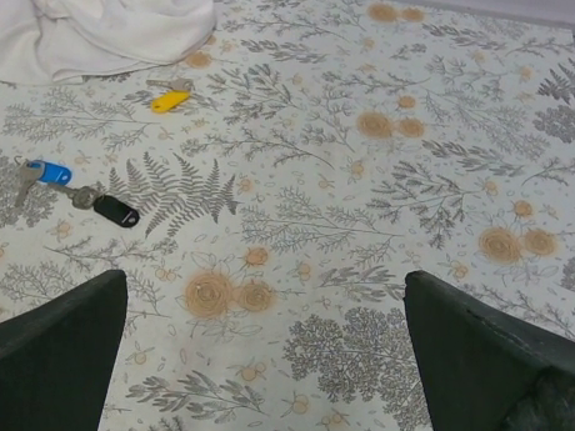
So how far away from us is the spot at <73, 297> in this picture? Tell me briefly. Answer: Close to 11.5 cm.
For this image, determine the depth of the spot at <228, 274>. Tell me briefly. Answer: It's roughly 43.6 cm from the lens.
Judging by depth only, is the spot at <500, 415> nearer to the viewer than the spot at <320, 183>? Answer: yes
What's the depth of the spot at <76, 169> in this frame? Tell me briefly. Answer: Approximately 48.1 cm.
What's the z-distance of the spot at <389, 275> from the camera? Tell me briefly. Answer: Estimated at 44.8 cm.
